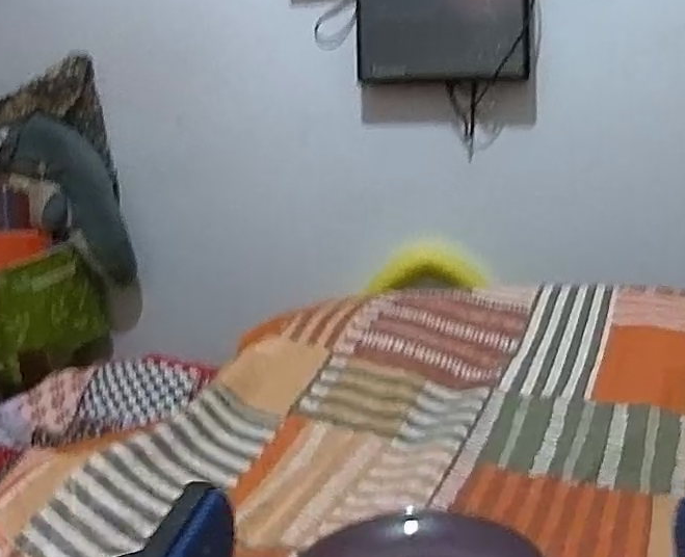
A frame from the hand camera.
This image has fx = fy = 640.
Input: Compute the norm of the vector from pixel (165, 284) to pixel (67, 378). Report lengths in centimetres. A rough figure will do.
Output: 65 centimetres.
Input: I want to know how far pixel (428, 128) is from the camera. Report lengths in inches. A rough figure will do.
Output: 59 inches.
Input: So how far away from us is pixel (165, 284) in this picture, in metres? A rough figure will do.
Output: 1.83 metres.
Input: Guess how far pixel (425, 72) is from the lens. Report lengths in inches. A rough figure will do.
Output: 54 inches.
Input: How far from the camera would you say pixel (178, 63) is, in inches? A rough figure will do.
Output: 65 inches.
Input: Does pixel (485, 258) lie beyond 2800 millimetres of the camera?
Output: Nope.
